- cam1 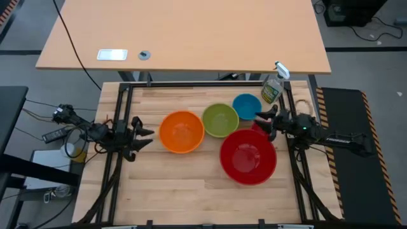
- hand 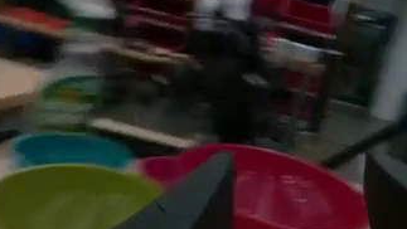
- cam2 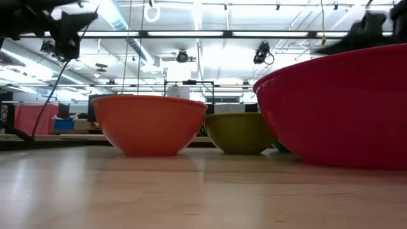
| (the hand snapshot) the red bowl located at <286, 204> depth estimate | 57.7 cm |
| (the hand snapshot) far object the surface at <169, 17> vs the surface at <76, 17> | the surface at <169, 17> |
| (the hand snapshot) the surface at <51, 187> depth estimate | 51.1 cm |
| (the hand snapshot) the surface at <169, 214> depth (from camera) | 7.1 cm |
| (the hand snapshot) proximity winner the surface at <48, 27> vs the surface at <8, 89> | the surface at <8, 89> |
